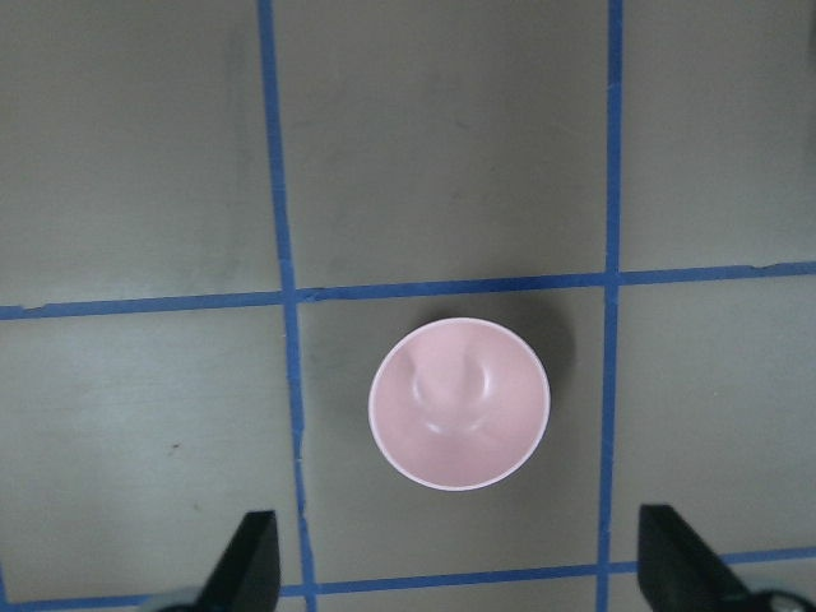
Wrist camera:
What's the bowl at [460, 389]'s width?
About 11.9 cm.

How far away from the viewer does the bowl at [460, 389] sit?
About 44.0 cm.

